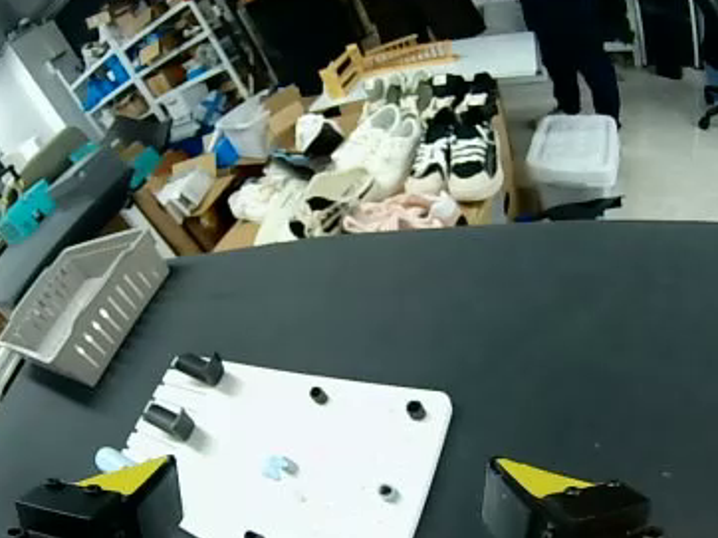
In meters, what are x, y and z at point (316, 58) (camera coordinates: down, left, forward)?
(-0.972, 0.181, 1.746)

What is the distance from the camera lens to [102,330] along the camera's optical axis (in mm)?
476

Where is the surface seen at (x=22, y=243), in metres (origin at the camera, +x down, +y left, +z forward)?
(-0.175, 1.643, 1.575)

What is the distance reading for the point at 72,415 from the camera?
43.2 cm

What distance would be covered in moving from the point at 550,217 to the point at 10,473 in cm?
137.9

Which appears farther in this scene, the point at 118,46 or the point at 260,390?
the point at 118,46

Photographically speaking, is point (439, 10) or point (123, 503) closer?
point (123, 503)

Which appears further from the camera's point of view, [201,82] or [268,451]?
[201,82]

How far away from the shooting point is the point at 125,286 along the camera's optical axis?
0.515m

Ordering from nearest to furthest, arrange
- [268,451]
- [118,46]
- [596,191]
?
[268,451], [596,191], [118,46]

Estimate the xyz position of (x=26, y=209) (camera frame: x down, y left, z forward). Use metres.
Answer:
(-0.359, 1.696, 1.648)

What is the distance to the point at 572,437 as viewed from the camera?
0.227 metres

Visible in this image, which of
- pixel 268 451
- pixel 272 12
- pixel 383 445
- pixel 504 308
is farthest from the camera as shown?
pixel 272 12

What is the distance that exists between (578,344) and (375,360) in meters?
0.160

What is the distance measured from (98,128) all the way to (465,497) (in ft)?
17.215

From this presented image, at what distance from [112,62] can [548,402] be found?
182.57 inches

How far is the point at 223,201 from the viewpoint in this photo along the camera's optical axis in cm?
188.6

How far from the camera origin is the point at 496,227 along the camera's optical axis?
0.394 metres

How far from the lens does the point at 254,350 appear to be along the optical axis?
1.290 feet

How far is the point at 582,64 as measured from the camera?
1.386 m

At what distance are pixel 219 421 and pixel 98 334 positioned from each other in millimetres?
266

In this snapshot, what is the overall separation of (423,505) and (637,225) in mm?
307

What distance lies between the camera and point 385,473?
25.0 centimetres
